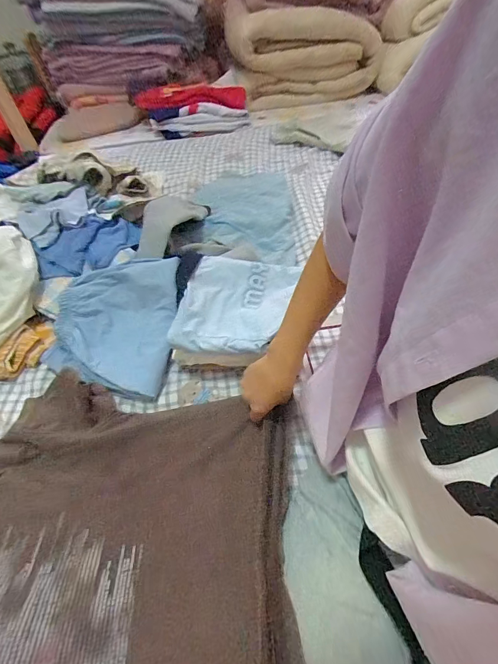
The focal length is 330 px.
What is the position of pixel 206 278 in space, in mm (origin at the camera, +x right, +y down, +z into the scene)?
(-69, -87, 538)

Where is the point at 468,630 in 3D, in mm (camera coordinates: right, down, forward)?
(130, 177, 197)

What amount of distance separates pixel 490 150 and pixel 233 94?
1232 mm

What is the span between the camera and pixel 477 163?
0.151 meters

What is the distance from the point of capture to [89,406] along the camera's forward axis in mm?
482

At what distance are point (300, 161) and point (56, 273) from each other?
0.686 metres

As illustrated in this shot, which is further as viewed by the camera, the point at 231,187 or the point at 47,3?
the point at 47,3

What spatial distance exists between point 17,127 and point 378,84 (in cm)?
129.9

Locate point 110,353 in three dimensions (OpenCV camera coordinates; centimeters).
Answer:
(-22.4, 3.5, 53.8)

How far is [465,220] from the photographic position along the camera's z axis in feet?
0.532

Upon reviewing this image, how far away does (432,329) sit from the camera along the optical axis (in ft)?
0.553

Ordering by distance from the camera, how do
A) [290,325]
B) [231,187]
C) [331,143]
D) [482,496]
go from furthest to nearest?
[331,143], [231,187], [290,325], [482,496]

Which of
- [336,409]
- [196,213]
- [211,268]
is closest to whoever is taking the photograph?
[336,409]

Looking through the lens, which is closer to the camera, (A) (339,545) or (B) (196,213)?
(A) (339,545)

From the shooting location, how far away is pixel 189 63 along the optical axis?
1283mm

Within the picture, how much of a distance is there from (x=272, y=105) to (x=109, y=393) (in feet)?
3.891

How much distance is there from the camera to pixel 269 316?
49.5 centimetres

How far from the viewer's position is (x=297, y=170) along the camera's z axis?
0.899m

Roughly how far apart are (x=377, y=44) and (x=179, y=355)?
1.346 meters

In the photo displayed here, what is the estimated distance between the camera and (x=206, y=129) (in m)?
1.114

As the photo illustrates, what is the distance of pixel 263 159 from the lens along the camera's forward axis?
940 millimetres

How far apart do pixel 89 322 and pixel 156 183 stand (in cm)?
49.9

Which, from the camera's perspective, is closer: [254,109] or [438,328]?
[438,328]
